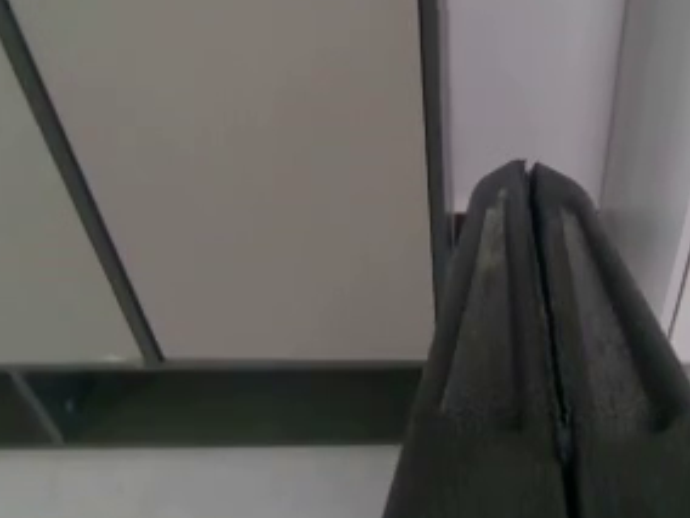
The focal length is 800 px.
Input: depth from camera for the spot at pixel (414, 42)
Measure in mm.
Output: 443
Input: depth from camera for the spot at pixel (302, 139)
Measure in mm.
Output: 496
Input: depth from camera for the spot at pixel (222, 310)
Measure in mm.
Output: 614
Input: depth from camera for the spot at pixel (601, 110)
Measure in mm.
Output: 739
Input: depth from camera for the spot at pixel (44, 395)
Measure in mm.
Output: 721
